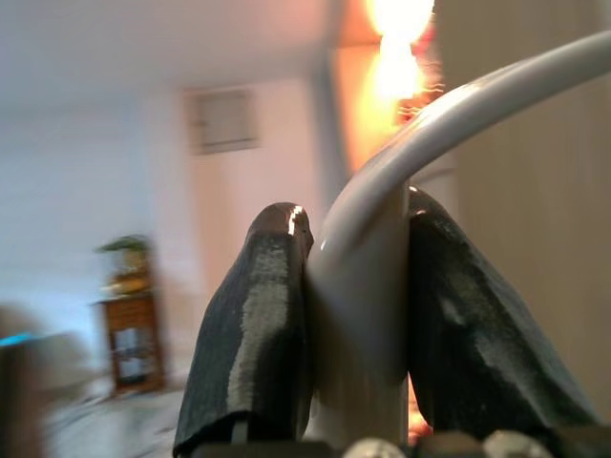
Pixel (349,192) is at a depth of 7 centimetres.
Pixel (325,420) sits 8 centimetres from the camera.
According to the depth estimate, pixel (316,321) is 7 centimetres from the camera.
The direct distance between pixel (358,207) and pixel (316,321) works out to 2 centimetres.
